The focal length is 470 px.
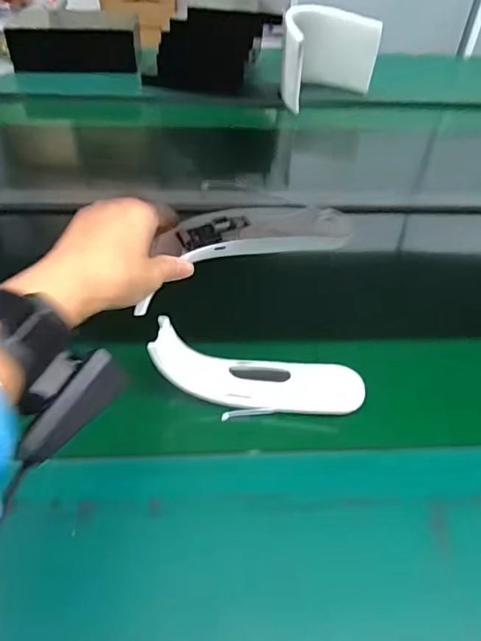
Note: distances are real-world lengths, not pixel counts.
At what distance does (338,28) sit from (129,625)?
1074 millimetres

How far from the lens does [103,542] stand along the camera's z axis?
1.608 ft

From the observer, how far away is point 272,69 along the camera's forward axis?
982 millimetres

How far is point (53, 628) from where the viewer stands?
44.1 centimetres

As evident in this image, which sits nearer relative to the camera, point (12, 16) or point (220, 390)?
point (220, 390)

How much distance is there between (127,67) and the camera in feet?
3.440

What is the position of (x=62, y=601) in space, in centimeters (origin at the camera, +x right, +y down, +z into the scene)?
(-17.2, 27.1, 45.2)

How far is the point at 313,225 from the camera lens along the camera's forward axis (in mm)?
391

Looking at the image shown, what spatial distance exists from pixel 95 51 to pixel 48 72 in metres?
0.120

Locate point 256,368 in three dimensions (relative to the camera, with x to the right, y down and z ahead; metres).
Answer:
(0.015, 0.045, 0.434)

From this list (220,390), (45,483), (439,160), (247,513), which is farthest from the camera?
(439,160)

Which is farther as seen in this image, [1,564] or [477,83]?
[477,83]

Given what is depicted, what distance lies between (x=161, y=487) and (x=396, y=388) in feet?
2.029

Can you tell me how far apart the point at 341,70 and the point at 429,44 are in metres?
0.447

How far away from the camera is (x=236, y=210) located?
38.9 cm

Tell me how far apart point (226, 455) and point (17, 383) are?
0.375 meters

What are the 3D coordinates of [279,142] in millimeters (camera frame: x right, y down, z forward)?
(87, -395, 1030)

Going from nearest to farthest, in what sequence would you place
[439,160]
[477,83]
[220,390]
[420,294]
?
1. [220,390]
2. [420,294]
3. [477,83]
4. [439,160]

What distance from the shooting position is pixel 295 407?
43.5 cm

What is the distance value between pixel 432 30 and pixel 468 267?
763mm

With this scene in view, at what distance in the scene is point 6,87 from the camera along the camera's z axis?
1.020m

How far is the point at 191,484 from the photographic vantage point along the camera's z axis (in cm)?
55.2

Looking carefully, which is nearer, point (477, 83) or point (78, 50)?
point (78, 50)
